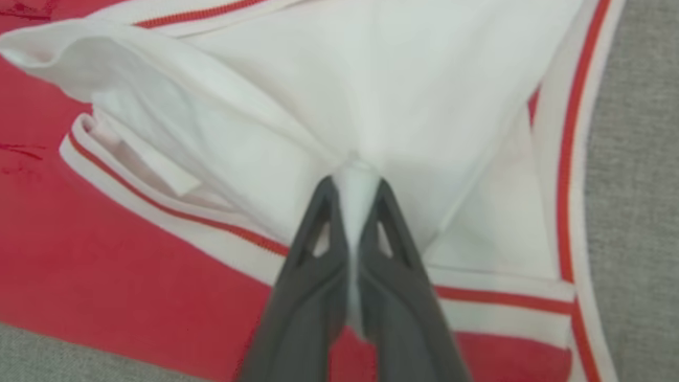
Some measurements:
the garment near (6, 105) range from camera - 18.6 cm
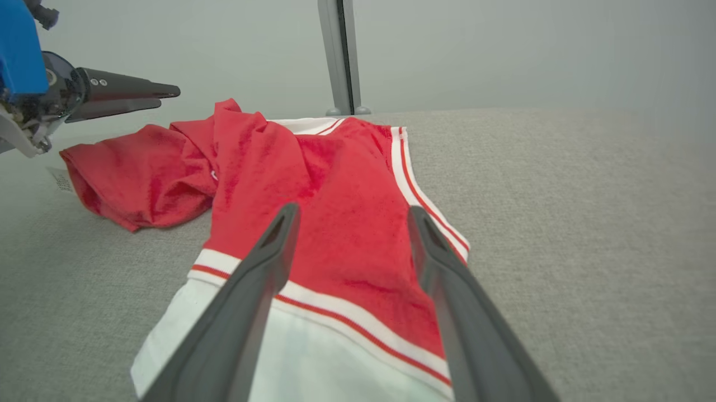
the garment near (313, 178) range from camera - 21.1 cm
